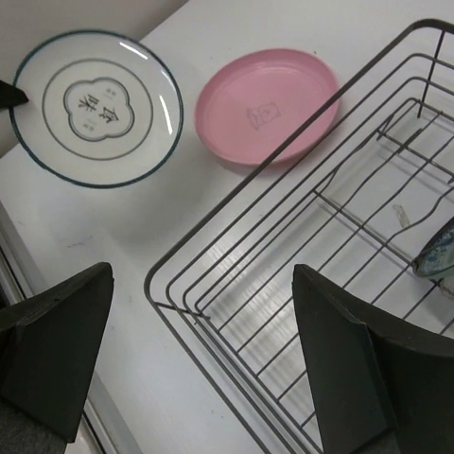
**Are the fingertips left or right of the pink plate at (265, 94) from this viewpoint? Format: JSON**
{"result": "left"}

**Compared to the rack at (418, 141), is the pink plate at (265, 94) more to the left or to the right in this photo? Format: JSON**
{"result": "left"}

